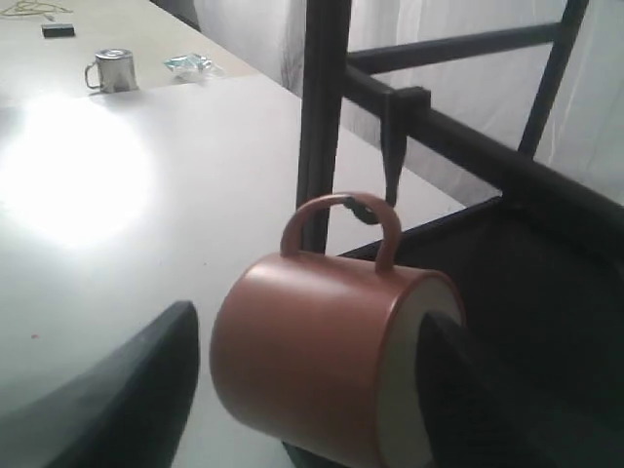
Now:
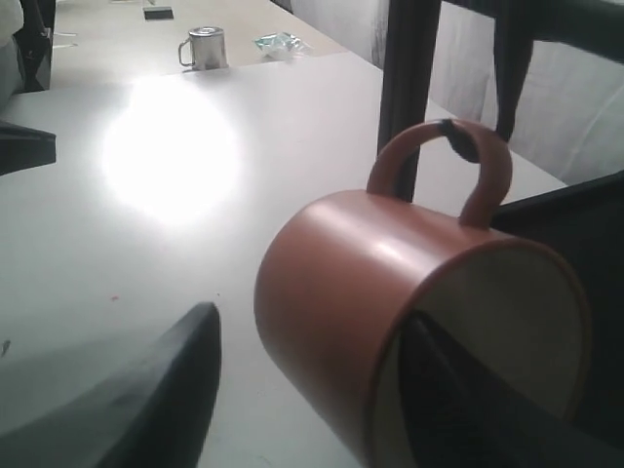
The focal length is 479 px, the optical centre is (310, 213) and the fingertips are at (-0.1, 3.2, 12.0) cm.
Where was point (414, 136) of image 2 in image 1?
[321, 203]
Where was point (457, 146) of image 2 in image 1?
[360, 215]
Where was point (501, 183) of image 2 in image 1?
[396, 237]
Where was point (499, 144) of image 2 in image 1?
[391, 211]
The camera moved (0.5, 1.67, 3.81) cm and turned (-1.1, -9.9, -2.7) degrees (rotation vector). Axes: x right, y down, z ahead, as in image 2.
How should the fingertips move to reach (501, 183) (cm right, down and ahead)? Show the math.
Same point in image 1: (396, 237)
Lens distortion: small
Corrected for the turn = (396, 237) rotated by (1.1, 9.9, 2.7) degrees = (484, 235)
Disparity in y = 235 - 183 = 52 px
Pixels from centre = 235 - 213 = 22 px
Depth = (focal length * move down - pixels from centre * move ahead) / disparity = (479 * 1.67 - 22 * 3.81) / 52 = (799.93 - 83.82) / 52 = 716.11 / 52 = 13.8 cm
Right of the camera = (x - centre x) * depth / focal length = (501 - 310) * 13.8 / 479 = 5.5 cm
Down from the camera = (y - centre y) * depth / focal length = (183 - 213) * 13.8 / 479 = -0.9 cm
Offset = (right, down, depth) - fingertips = (5.5, -0.9, 13.8) - (-0.1, 3.2, 12.0) = (5.6, -4.1, 1.8) cm
Between the fingers? no
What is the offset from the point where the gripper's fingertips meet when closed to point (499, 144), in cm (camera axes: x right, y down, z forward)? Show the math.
Same point in image 1: (391, 211)
Lens distortion: small
Corrected for the turn = (391, 211) rotated by (1.1, 9.9, 2.7) degrees = (480, 207)
Disparity in y = 207 - 144 = 63 px
Pixels from centre = 207 - 213 = -6 px
Depth = (focal length * move down - pixels from centre * move ahead) / disparity = (479 * 1.67 - (-6) * 3.81) / 63 = (799.93 - (-22.86)) / 63 = 822.79 / 63 = 13.1 cm
Right of the camera = (x - centre x) * depth / focal length = (499 - 310) * 13.1 / 479 = 5.2 cm
Down from the camera = (y - centre y) * depth / focal length = (144 - 213) * 13.1 / 479 = -1.9 cm
Offset = (right, down, depth) - fingertips = (5.2, -1.9, 13.1) - (-0.1, 3.2, 12.0) = (5.3, -5.1, 1.1) cm
Between the fingers? no
